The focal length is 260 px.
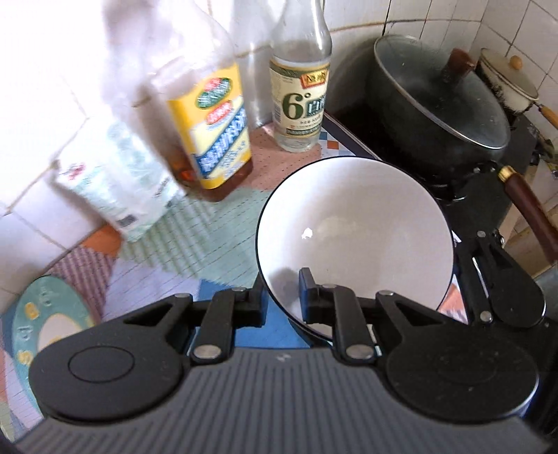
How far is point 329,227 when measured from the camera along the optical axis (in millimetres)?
168

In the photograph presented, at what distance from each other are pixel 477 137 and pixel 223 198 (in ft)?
1.080

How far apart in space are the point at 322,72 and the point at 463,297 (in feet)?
0.782

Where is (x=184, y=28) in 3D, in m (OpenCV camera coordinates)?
(-0.073, -0.141, 0.148)

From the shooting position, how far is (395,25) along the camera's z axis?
0.335 m

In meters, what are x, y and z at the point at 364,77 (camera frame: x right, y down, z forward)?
(0.151, -0.253, 0.408)

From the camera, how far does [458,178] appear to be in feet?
1.043

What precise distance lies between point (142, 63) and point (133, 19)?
4.9cm

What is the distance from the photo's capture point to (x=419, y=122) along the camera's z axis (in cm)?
27.0

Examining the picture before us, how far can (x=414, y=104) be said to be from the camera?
256 millimetres

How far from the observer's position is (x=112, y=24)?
137 millimetres

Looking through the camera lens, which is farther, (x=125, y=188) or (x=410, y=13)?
(x=410, y=13)

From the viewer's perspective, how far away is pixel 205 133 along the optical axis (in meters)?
0.221

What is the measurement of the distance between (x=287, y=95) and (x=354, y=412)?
0.907 feet

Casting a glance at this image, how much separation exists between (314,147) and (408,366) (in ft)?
1.080

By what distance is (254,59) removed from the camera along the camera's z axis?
10.48 inches

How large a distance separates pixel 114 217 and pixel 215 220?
0.120m

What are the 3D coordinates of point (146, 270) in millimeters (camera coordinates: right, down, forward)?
(-159, 64, 274)

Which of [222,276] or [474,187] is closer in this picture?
[222,276]

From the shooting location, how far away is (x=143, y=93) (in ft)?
0.709

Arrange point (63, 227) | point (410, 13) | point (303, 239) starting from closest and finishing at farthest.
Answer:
point (303, 239)
point (63, 227)
point (410, 13)

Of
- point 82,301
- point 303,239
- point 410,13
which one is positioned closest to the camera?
point 303,239
